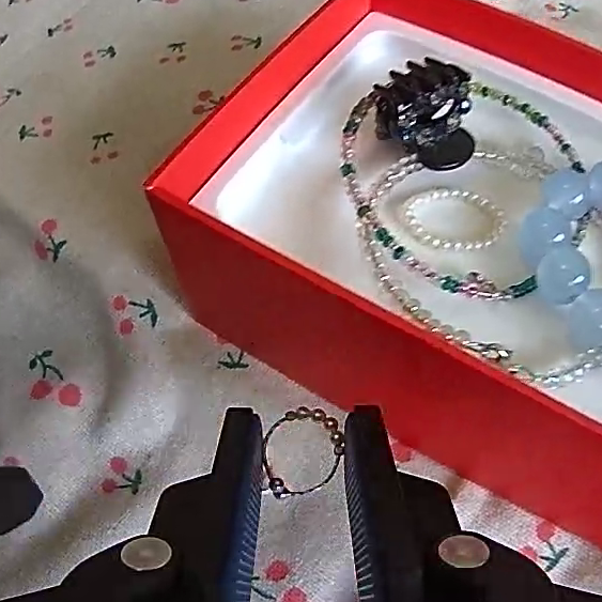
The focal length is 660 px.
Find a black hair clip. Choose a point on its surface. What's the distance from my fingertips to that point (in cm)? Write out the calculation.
Where the fingertips would meet: pixel (310, 441), depth ≈ 12.9 cm
Black hair clip: pixel (427, 110), depth ≈ 14.3 cm
Ahead = object depth - fingertip depth = 14.3 - 12.9 = 1.4 cm
Right of the fingertips ≈ 2.6 cm
Down from the fingertips ≈ -7.0 cm
Total distance = sqrt(ahead^2 + right^2 + down^2) = sqrt(1.4^2 + 2.6^2 + (-7.0)^2) = 7.6 cm
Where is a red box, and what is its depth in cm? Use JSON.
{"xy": [410, 395], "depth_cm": 12.8}
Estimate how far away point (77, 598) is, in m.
0.07
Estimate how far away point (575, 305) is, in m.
0.12
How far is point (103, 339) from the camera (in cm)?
16.7
